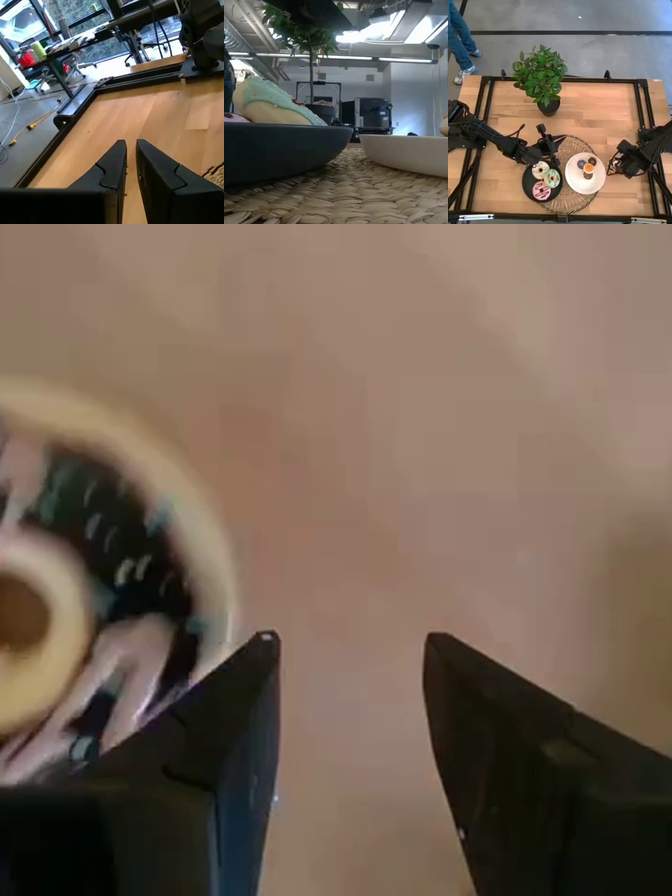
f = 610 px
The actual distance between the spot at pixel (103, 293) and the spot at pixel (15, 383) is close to 0.025 m.
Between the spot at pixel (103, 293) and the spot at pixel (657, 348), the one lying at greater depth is the spot at pixel (657, 348).
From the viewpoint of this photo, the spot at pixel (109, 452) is 0.099 m away.
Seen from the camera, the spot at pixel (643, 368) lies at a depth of 0.137 m.
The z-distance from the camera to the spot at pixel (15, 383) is 0.117 m.
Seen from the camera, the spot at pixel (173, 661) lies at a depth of 0.101 m.
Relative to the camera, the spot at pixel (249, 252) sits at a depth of 0.120 m.
